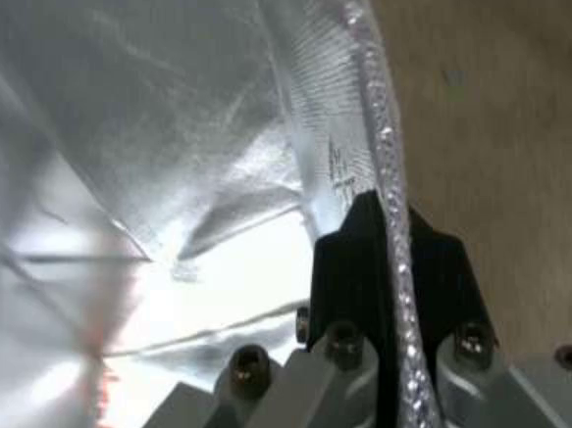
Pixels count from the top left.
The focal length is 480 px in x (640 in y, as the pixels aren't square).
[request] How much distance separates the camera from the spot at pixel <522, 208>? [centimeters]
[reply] approx. 48.8 cm
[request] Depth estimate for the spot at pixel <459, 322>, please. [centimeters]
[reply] approx. 9.6 cm
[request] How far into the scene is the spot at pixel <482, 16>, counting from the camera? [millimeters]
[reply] approx. 675 mm
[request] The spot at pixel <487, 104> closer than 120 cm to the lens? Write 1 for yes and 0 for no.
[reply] 1
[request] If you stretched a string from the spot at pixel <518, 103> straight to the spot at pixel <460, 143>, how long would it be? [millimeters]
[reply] approx. 113 mm
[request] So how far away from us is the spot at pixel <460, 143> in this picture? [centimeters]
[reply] approx. 53.9 cm
